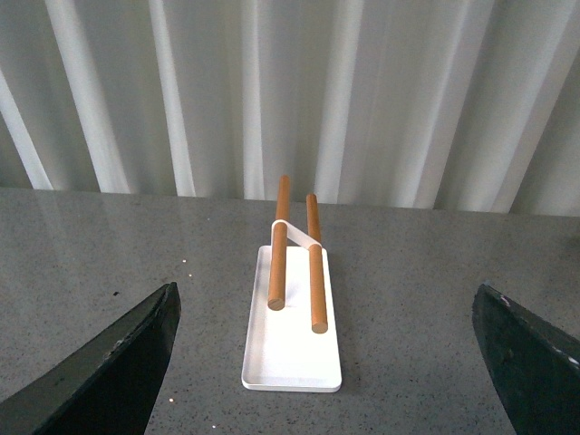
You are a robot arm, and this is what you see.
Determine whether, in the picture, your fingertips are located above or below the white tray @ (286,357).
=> Above
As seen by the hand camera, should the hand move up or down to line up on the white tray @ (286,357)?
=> Down
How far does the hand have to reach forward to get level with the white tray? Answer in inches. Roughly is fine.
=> 8 inches
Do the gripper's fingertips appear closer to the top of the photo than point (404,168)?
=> No
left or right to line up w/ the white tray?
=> Left
